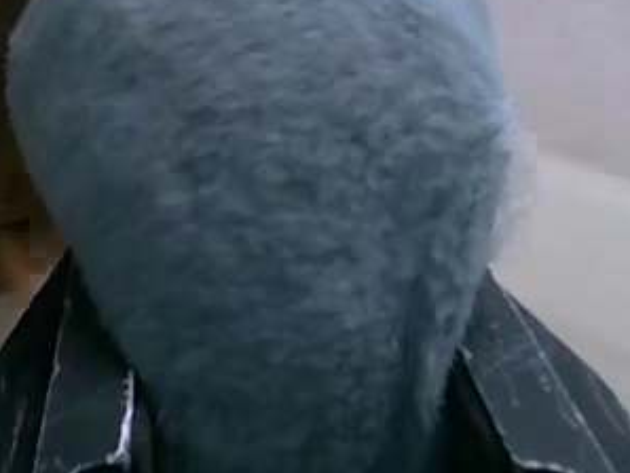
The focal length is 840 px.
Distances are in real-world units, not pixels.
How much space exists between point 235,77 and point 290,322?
0.73 inches

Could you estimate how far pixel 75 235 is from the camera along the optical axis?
6.7 centimetres

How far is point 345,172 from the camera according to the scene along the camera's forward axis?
0.06 metres

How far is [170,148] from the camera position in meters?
0.06

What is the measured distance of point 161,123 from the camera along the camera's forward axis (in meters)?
0.06

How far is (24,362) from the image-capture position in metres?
0.06

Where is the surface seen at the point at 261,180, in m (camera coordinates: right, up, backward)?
(-0.004, 0.004, -0.062)

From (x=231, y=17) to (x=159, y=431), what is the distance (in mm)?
32

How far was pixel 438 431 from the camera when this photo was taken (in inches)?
2.57

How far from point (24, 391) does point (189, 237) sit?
0.02 m

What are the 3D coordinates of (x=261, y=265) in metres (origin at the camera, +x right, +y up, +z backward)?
(-0.004, -0.002, -0.061)

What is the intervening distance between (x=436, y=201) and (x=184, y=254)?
1.9 centimetres

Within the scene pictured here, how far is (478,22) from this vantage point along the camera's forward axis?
70mm

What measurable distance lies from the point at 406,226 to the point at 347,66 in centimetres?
1.3

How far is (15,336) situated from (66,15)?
0.089 feet

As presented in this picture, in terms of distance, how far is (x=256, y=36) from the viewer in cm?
6.3

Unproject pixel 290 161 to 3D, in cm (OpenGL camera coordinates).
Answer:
(-0.2, 0.6, -6.2)

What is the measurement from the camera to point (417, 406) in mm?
64
